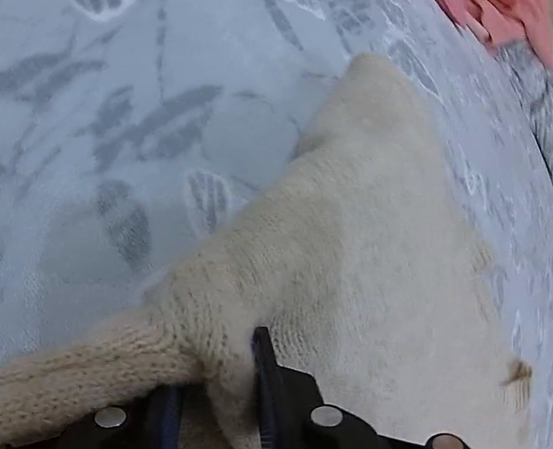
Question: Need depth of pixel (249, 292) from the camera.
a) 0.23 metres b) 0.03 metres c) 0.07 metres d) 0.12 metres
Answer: d

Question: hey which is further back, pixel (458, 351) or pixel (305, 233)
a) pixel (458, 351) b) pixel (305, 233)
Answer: a

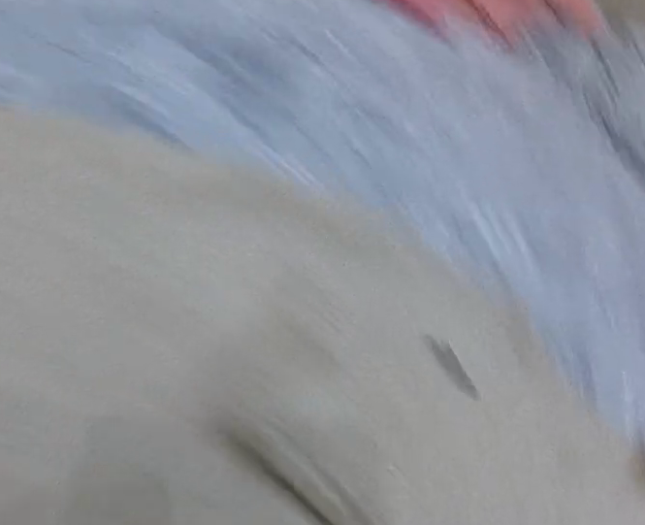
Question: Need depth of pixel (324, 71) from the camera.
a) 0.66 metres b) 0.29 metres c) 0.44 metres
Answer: c

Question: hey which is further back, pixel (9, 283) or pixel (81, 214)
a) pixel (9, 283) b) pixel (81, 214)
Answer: b

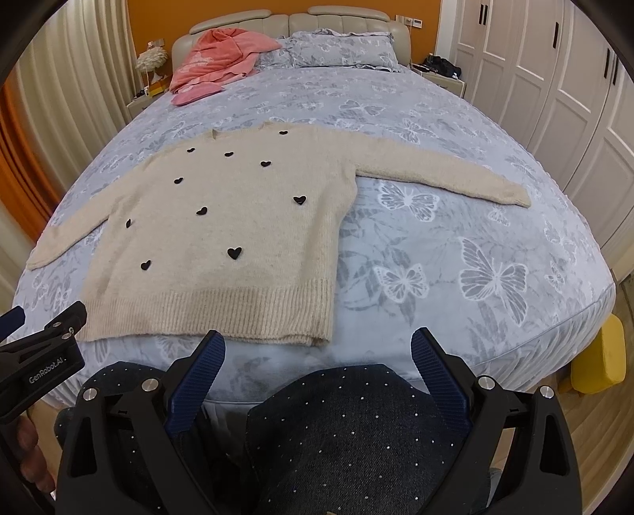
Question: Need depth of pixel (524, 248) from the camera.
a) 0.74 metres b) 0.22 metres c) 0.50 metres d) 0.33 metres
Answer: d

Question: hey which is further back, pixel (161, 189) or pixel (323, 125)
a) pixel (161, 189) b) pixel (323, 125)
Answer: b

